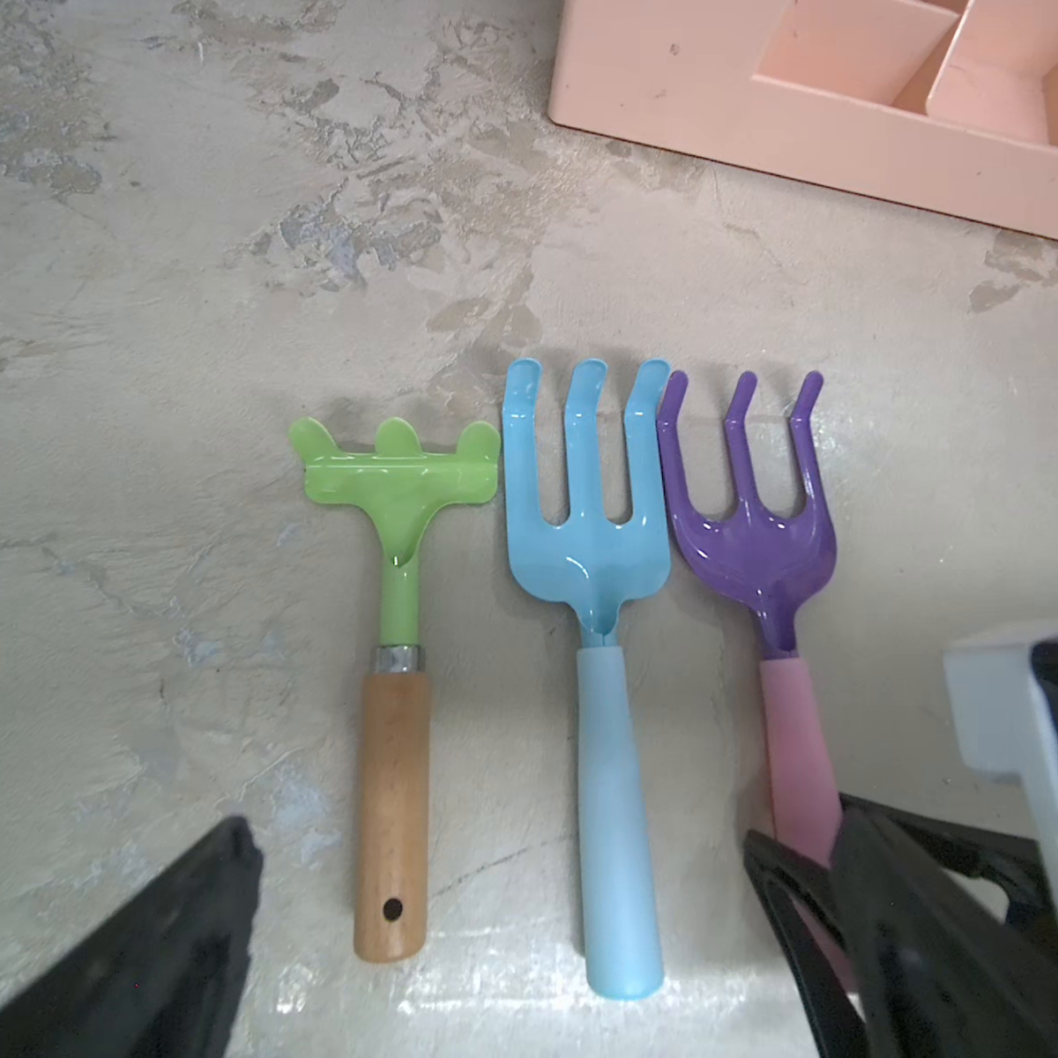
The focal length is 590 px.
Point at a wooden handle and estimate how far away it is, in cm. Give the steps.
Position in the image: (398, 692)
Edges: (359, 816), (428, 818)
Apparent span = sqrt((428 - 359)^2 + (818 - 816)^2) = 69 px
Actual span ≈ 2.1 cm
Distance from the camera = focal length * actual span / apparent span = 590 * 2.1 / 69 = 18.0 cm
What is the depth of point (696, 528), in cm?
24.1
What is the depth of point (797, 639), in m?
0.240
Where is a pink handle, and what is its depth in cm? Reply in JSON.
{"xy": [803, 777], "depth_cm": 21.0}
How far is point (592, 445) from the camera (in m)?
0.244
